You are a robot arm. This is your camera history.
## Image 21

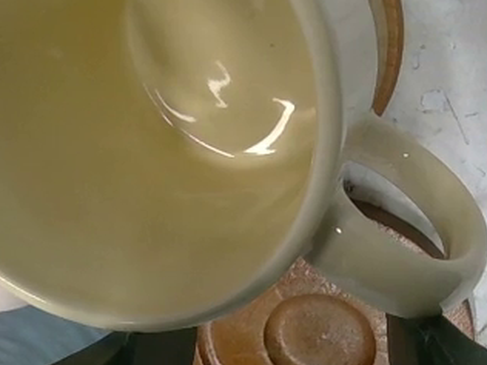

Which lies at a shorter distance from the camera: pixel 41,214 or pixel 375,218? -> Pixel 41,214
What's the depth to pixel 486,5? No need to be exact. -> 17 cm
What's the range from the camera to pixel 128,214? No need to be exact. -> 14 cm
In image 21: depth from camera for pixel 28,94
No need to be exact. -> 14 cm
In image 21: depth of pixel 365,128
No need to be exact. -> 12 cm
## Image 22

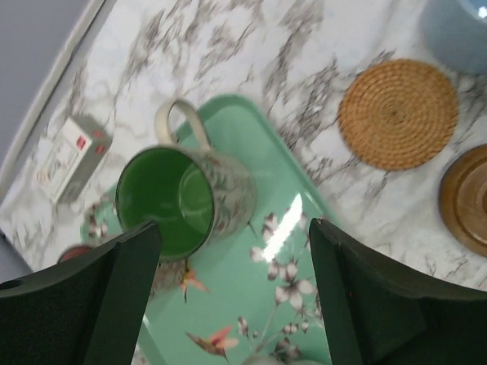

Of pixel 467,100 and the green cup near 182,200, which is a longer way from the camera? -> The green cup near 182,200
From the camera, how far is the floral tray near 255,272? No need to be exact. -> 37 cm
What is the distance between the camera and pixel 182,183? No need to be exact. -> 38 cm
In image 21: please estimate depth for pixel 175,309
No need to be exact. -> 11 cm
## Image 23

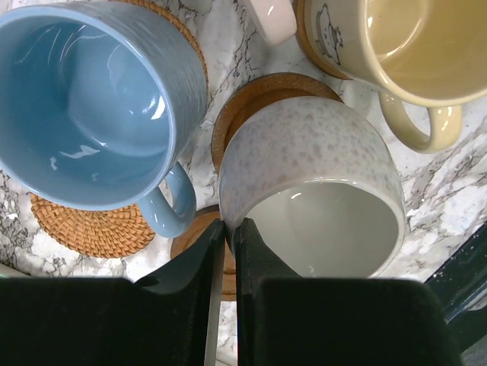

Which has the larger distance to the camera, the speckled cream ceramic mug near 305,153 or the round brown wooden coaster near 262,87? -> The round brown wooden coaster
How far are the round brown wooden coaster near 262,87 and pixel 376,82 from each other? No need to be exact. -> 10 cm
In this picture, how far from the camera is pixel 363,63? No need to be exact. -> 12 cm
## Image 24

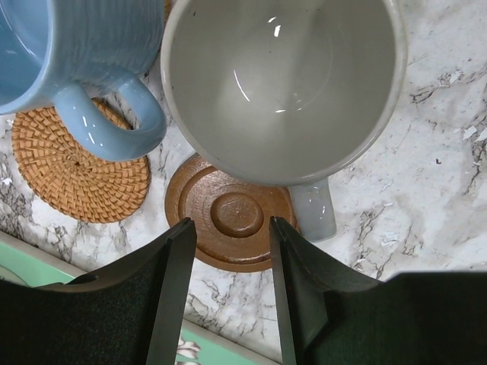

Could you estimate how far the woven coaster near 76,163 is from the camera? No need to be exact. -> 23 cm
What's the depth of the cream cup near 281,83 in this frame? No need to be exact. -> 18 cm
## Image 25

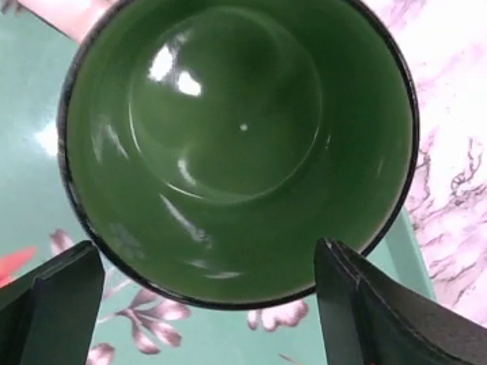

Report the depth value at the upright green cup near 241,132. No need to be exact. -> 20 cm
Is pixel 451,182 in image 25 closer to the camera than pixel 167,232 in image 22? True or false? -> True
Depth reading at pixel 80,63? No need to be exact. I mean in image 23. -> 19 cm
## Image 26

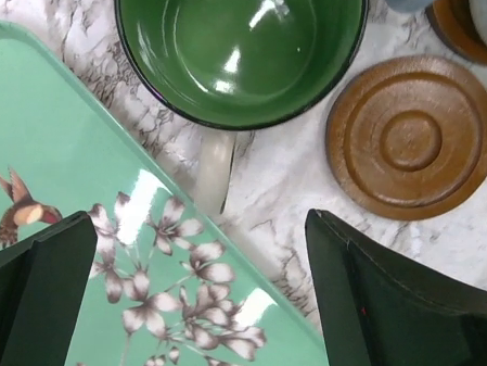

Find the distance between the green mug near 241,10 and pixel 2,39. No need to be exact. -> 17 cm
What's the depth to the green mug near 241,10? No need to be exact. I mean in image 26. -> 25 cm
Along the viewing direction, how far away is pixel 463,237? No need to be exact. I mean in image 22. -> 29 cm
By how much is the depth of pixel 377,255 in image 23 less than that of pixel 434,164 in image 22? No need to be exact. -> 15 cm
